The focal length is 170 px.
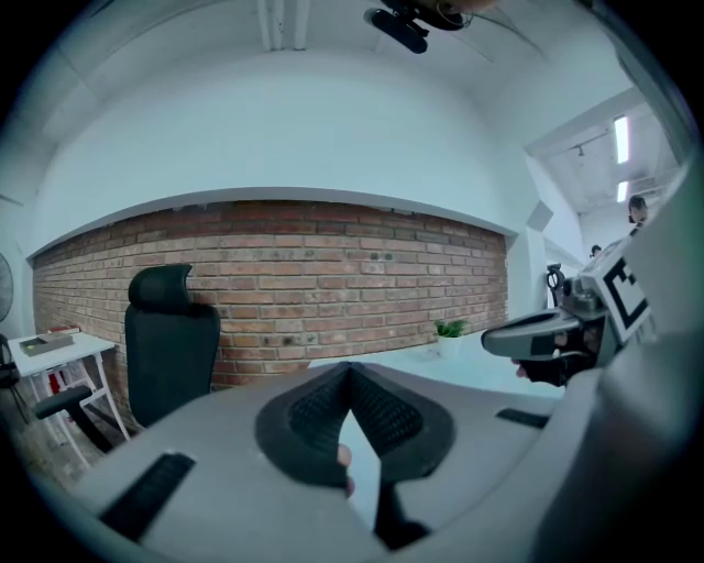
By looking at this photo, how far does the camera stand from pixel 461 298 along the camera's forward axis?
855 mm

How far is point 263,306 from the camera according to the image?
61.4 centimetres

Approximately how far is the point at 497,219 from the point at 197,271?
1605 millimetres

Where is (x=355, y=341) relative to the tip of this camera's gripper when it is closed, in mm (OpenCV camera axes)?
(9, 212, 587)

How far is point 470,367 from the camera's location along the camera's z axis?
0.497 metres

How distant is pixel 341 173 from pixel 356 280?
1.442 ft

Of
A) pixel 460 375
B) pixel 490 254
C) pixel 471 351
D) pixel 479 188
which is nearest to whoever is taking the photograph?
pixel 460 375

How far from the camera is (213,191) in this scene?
46.4 centimetres

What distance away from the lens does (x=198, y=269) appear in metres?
0.551

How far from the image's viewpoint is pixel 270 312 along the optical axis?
619 mm

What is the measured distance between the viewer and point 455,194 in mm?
703

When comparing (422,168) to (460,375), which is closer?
(460,375)

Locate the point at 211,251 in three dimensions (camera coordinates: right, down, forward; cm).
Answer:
(-58.5, -12.3, 56.8)

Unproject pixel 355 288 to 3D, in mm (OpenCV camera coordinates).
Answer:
(17, 35, 709)

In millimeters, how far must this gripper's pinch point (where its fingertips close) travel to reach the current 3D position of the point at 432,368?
580

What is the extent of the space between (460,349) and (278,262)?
899mm

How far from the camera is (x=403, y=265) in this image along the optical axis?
2.527 feet

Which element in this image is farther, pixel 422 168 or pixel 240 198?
pixel 422 168

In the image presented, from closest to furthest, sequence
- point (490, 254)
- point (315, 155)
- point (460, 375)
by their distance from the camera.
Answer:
point (460, 375), point (315, 155), point (490, 254)

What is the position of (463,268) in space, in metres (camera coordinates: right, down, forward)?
(0.656, -0.069, 0.869)

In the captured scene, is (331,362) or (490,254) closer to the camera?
(331,362)

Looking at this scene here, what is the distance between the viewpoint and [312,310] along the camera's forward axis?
66.1 centimetres

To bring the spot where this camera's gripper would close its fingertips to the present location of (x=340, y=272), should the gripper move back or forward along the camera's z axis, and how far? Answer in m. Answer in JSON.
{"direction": "forward", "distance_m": 0.586}

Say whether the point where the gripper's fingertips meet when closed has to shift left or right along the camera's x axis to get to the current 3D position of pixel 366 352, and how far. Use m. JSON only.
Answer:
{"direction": "right", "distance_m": 0.058}

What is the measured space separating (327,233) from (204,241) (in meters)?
0.540

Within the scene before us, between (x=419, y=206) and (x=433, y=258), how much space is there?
288 mm

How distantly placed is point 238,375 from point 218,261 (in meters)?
0.489
